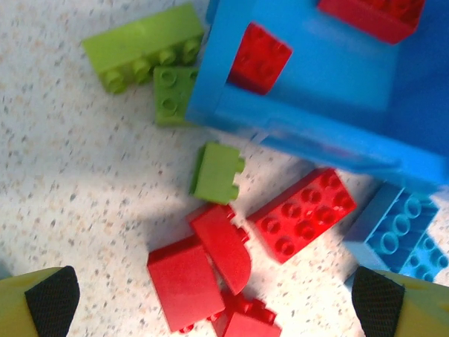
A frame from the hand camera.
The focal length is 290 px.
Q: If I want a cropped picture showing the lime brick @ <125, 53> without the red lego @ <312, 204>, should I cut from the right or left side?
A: right
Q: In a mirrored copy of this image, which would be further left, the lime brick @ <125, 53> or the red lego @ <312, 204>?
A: the red lego
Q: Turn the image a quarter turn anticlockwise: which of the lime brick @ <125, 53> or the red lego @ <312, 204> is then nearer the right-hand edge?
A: the red lego
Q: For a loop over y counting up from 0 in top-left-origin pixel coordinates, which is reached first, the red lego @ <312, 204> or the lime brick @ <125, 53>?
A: the lime brick
